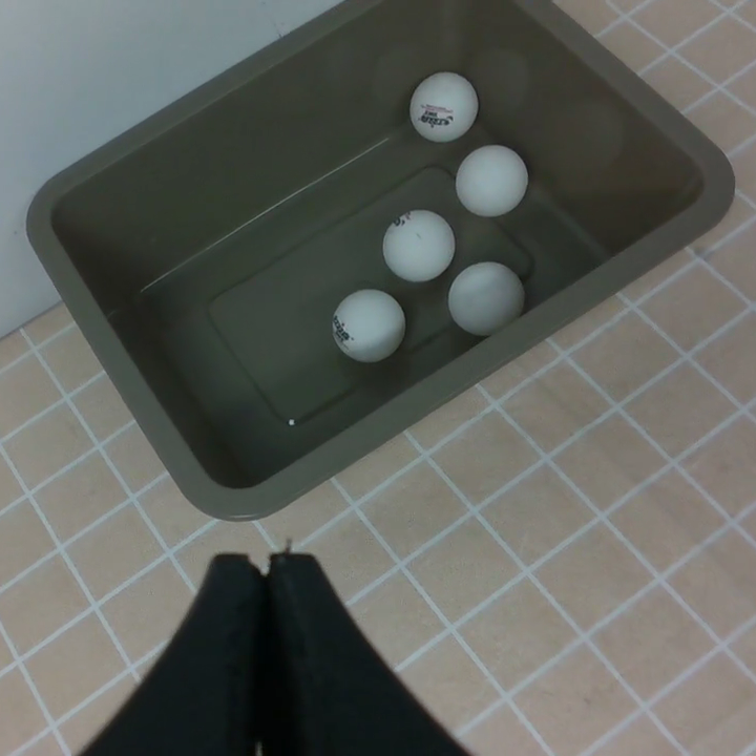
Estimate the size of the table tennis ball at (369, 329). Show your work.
True span ~ 3.9 cm
Edges: (369, 290), (369, 361)
Span in the image = 361 - 290 = 71 px
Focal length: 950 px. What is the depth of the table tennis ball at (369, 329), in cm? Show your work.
Distance from the camera = focal length * true span / span in the image = 950 * 3.9 / 71 = 52.2 cm
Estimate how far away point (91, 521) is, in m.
0.530
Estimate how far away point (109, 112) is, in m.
0.507
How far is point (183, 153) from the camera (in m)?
0.532
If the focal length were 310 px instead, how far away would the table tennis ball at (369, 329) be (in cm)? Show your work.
Distance from the camera = focal length * true span / span in the image = 310 * 3.9 / 71 = 17.0 cm
